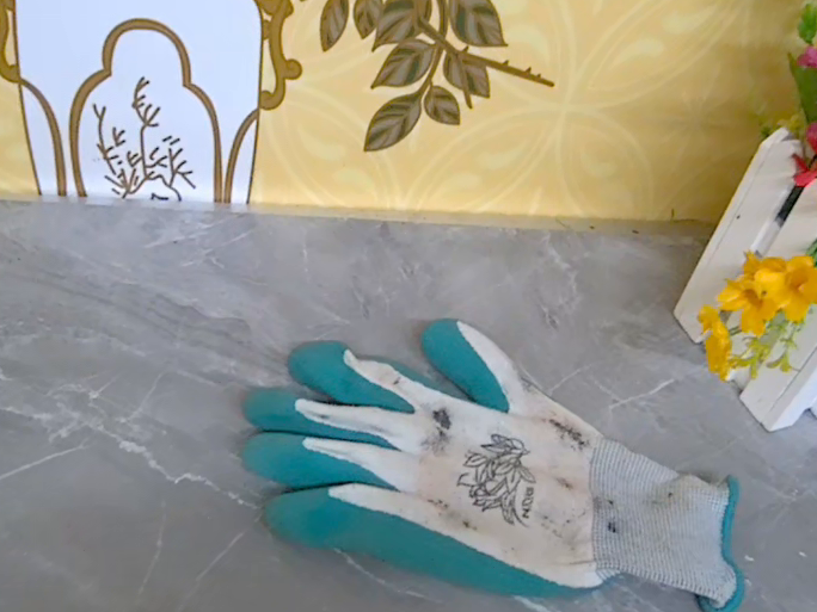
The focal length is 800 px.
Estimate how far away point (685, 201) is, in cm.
57.5
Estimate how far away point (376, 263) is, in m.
0.466
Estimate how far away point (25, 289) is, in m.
0.402
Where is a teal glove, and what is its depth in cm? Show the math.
Pixel: (464, 484)
Endpoints: (247, 399), (731, 521)
Span in pixels = sqrt((731 - 247)**2 + (521 - 399)**2) = 499 px
True span ~ 22.3 cm
Distance = focal length * true span / span in pixels = 800 * 22.3 / 499 = 35.8 cm
